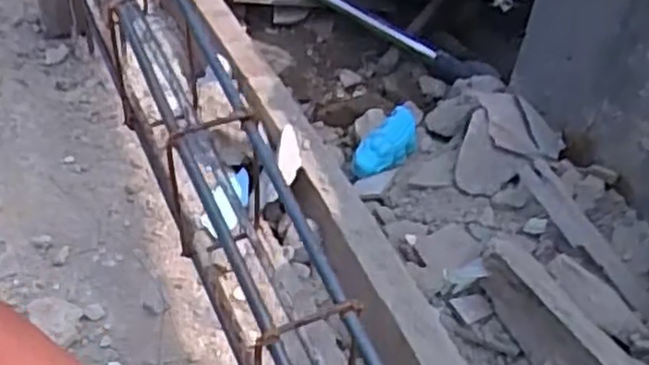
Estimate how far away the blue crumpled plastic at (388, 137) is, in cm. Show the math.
Edge pixels: (355, 176), (417, 119)
Actual size ~ 11.8 cm
Apparent size = sqrt((417 - 355)**2 + (176 - 119)**2) = 84 px
Focal length ~ 740 px
Depth = focal length * actual size / apparent size = 740 * 11.8 / 84 = 104.0 cm
